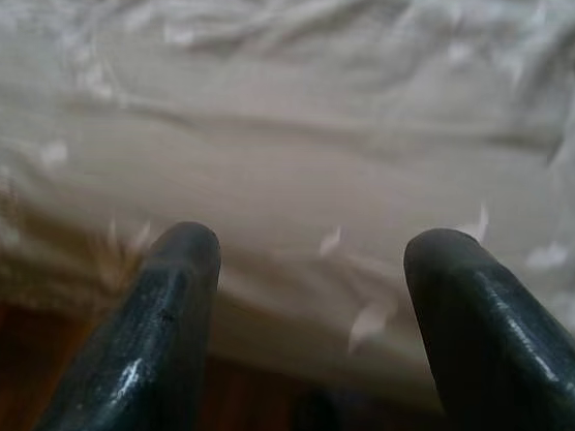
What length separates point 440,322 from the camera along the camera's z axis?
83 millimetres

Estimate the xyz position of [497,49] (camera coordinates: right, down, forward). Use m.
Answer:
(0.179, -0.142, 0.354)

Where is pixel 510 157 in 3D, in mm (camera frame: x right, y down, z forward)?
(171, -44, 317)

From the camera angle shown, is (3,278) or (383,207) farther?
(3,278)

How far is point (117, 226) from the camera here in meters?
0.31

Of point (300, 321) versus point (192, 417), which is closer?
point (192, 417)

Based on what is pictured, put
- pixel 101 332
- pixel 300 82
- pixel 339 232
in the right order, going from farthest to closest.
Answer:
pixel 300 82
pixel 339 232
pixel 101 332

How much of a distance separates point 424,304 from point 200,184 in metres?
0.24

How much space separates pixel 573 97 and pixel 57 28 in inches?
17.59

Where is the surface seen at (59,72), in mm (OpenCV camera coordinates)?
(-195, -122, 350)

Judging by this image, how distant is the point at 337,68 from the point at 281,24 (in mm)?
68

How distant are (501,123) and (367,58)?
0.12 m

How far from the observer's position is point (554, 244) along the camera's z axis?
0.950 feet

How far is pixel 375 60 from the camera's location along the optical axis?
35.4cm

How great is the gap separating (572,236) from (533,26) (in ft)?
0.63

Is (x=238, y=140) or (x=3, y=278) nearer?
(x=238, y=140)

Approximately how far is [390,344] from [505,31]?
28.6 cm

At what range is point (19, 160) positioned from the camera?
32.1 centimetres

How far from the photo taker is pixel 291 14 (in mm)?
371

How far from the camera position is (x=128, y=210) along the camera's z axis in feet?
1.01

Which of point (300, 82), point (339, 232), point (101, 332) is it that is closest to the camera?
point (101, 332)

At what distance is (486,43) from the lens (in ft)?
1.17

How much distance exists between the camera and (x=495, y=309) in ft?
0.21
